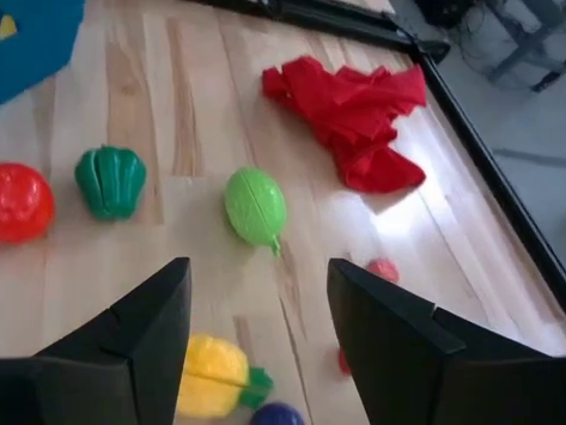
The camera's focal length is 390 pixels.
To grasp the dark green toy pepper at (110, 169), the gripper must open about five centimetres.
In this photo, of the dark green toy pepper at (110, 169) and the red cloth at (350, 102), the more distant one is the red cloth.
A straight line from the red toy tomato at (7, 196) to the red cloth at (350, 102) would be thirty-one centimetres long.
